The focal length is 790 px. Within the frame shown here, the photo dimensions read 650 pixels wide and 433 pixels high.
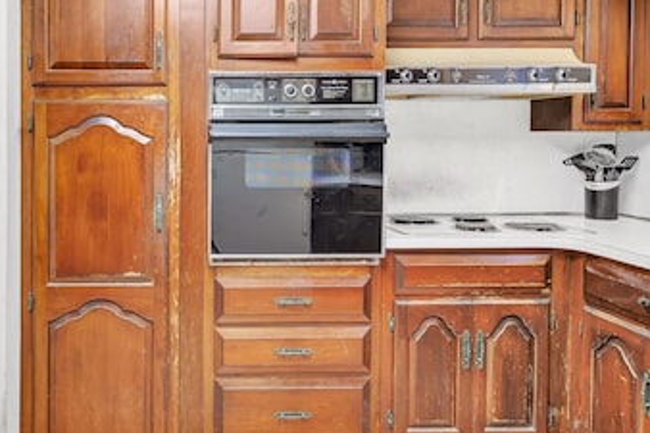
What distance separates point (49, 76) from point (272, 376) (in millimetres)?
1402

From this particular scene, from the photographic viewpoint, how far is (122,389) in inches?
117

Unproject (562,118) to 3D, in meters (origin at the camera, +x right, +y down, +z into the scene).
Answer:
(1.05, -0.44, 3.48)

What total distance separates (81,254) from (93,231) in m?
0.10

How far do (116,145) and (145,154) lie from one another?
11 centimetres

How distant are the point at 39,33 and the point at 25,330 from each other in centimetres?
110

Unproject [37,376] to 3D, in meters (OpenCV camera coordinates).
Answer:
(-1.07, 0.59, 2.94)

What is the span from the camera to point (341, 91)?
2.95 meters

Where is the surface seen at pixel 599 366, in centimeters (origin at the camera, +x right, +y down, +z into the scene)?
(100, 55, 292)

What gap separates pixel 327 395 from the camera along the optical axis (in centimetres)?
307

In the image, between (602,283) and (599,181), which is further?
(599,181)

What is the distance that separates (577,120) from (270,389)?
5.71 feet

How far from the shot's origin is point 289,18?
294 cm

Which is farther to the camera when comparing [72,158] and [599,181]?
[599,181]

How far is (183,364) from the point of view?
3.02 m

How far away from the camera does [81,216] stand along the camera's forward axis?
2921 mm

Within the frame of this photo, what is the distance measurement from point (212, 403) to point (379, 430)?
2.14 feet

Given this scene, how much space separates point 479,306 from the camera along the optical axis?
3.08 metres

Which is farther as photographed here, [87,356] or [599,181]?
[599,181]

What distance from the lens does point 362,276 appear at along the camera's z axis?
9.98 feet

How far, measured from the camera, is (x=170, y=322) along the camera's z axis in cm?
299
